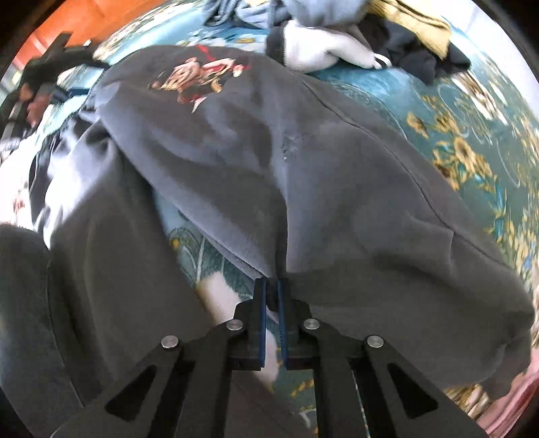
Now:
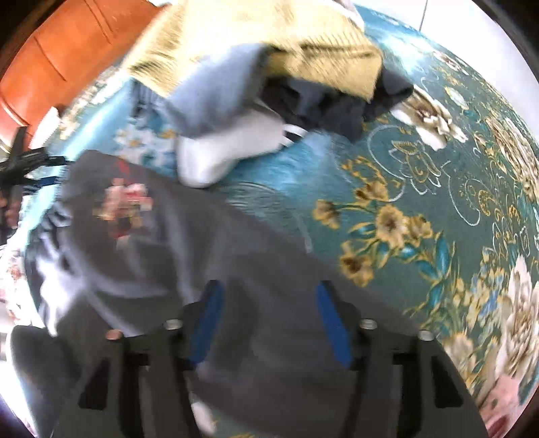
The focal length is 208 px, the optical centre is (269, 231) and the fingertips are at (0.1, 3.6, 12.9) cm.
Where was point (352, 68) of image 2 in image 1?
[430, 31]
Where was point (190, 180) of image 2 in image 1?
[292, 61]
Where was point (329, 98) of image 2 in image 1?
[412, 45]
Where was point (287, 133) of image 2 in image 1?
[376, 59]
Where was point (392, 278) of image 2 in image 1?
[470, 196]
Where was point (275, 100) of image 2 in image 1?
[369, 32]
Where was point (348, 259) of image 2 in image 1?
[439, 165]
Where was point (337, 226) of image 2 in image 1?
[426, 137]
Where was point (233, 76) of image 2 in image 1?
out of view
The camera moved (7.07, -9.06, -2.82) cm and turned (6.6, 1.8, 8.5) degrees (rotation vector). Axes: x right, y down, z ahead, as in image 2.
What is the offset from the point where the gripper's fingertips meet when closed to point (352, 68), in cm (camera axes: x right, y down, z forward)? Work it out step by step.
Match in image 1: (430, 31)
Lens distortion: too large to triangulate
Depth ≈ 15.7 cm
Right of the camera ≈ 9.0 cm
Down from the camera ≈ -17.6 cm
From the fingertips = (right, down, depth) - fingertips = (9.0, -17.6, 15.7) - (0.1, 3.6, 12.9) = (8.9, -21.2, 2.8) cm
Would the fingertips close on that exact spot? no
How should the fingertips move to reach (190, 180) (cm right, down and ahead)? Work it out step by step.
Match in image 1: (292, 61)
Lens distortion: too large to triangulate
Depth ≈ 18.9 cm
Right of the camera ≈ -7.7 cm
Down from the camera ≈ -5.0 cm
From the fingertips = (right, down, depth) - fingertips = (-7.7, -5.0, 18.9) - (0.1, 3.6, 12.9) = (-7.8, -8.6, 6.0) cm
Would the fingertips close on that exact spot? no
